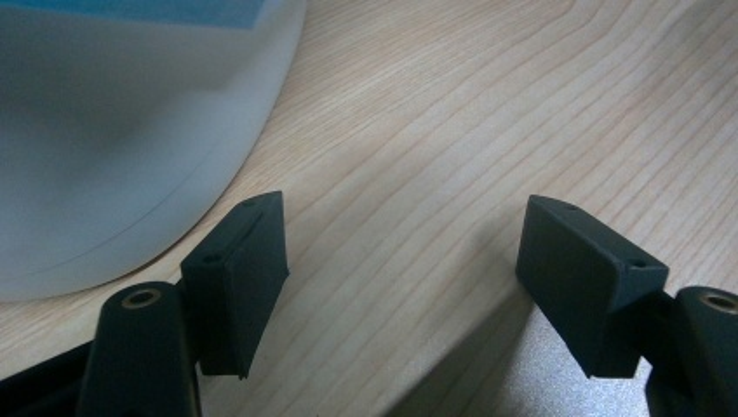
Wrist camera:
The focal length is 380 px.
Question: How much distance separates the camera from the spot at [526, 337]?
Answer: It's 10.2 cm away.

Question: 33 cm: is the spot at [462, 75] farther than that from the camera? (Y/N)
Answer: N.

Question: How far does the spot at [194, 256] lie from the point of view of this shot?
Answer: Close to 6.4 cm.

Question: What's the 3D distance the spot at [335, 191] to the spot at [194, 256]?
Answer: It's about 6.2 cm.

